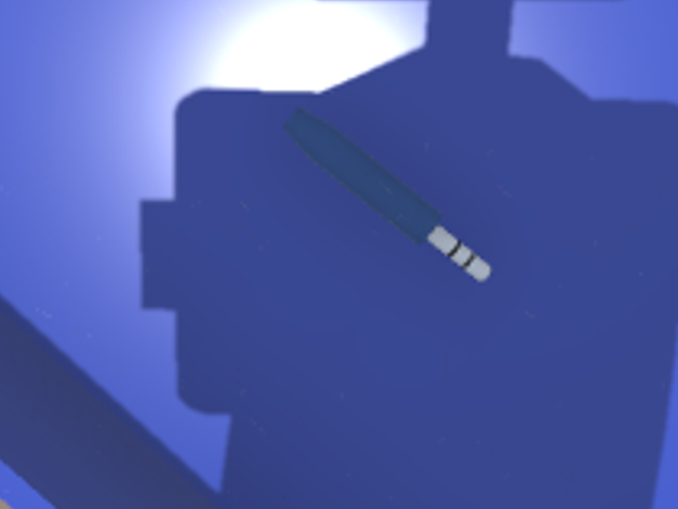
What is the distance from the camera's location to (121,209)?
21.5 cm

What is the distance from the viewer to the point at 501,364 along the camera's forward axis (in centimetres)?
21.9

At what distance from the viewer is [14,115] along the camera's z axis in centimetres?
21.3

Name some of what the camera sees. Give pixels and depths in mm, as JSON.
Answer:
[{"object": "plug", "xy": [377, 189], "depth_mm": 205}, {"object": "tray", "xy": [621, 69], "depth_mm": 206}]

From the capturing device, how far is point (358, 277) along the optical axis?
0.216 metres

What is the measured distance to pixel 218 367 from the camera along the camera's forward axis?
221 millimetres
